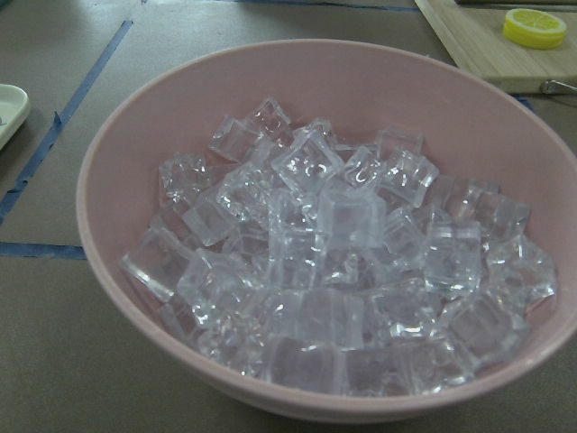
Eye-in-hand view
the ice at (452, 270) span: 3.2cm
the ice at (452, 270) measured width: 2.3cm
